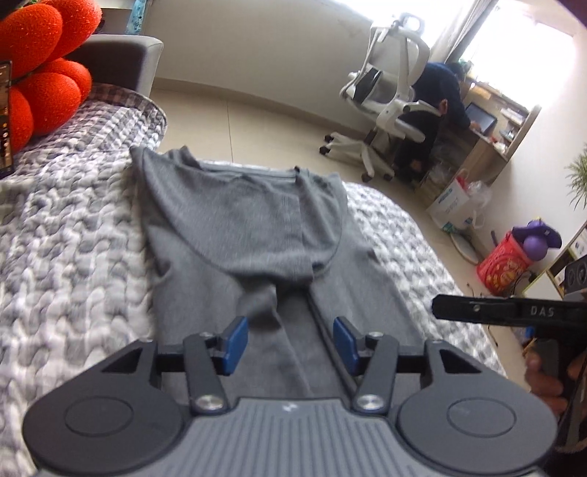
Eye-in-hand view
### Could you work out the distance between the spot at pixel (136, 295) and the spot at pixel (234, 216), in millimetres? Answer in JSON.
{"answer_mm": 132}

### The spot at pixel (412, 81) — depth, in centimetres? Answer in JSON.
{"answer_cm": 116.1}

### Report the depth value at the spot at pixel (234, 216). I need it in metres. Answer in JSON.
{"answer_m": 0.278}

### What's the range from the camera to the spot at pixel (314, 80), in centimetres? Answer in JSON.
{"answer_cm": 182.5}

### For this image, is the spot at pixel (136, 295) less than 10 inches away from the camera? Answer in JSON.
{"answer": true}

